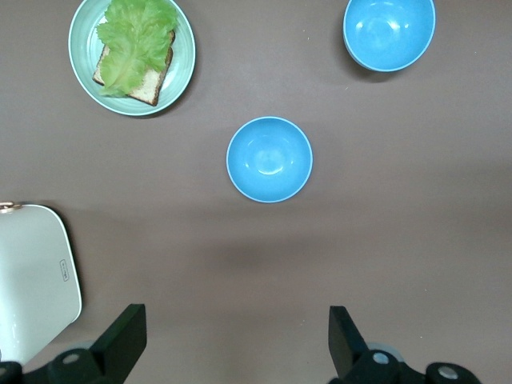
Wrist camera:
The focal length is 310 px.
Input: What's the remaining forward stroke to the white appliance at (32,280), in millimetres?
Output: Measured along the approach axis, the fingertips are short of the white appliance at (32,280) by 283 mm.
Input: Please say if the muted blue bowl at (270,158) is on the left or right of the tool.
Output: To bring the tool in line with the muted blue bowl at (270,158), nudge it right.
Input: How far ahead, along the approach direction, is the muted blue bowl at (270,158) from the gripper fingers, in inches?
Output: The approach-axis offset between the TCP and the muted blue bowl at (270,158) is 14.6 in.
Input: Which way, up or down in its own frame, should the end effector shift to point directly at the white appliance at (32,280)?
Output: To aim directly at the white appliance at (32,280), the end effector must shift, in its own frame, down.
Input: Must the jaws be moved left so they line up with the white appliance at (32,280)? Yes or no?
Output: yes
